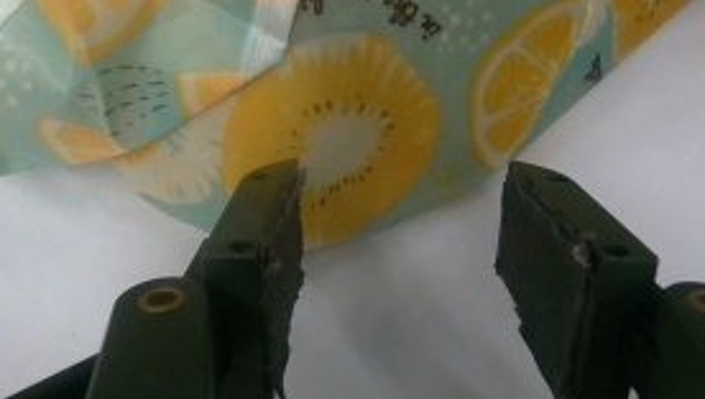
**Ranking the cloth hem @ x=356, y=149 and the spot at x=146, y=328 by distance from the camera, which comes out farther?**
The cloth hem @ x=356, y=149 is the more distant one.

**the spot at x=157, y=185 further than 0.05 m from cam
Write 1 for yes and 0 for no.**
1

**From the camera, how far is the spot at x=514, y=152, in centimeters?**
It's 14 cm away.

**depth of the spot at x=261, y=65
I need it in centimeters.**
Roughly 10 cm.

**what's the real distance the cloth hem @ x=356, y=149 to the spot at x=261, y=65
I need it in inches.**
Approximately 1 in.

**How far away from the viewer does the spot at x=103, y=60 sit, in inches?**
I'd estimate 4 in.

